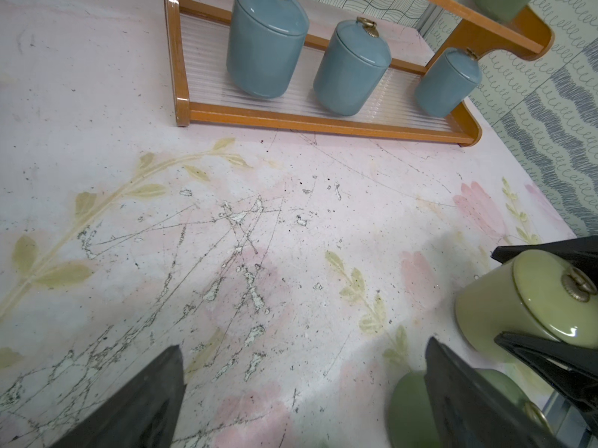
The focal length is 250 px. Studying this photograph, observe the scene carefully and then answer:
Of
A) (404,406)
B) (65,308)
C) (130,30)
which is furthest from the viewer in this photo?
(130,30)

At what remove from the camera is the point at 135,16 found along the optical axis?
299mm

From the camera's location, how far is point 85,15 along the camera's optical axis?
0.894 feet

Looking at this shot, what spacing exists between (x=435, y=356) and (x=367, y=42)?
298mm

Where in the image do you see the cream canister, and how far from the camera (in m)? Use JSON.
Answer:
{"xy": [527, 306], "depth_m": 0.199}

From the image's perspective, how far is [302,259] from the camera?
24.4cm

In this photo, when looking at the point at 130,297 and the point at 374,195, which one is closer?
the point at 130,297

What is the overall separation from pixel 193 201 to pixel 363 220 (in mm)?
183

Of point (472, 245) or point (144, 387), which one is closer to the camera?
point (144, 387)

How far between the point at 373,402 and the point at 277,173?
220 mm

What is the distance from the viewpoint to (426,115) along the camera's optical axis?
0.442 meters

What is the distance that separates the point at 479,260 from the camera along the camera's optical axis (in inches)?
13.40

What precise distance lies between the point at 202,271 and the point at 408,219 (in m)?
0.252

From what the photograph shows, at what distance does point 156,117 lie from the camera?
25.2 cm

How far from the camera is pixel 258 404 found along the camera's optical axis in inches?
7.17

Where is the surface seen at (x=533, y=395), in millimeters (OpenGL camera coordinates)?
(259, -177, -274)

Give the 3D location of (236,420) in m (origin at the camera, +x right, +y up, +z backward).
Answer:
(-0.041, -0.124, -0.174)

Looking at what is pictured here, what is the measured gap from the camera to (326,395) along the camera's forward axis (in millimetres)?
200
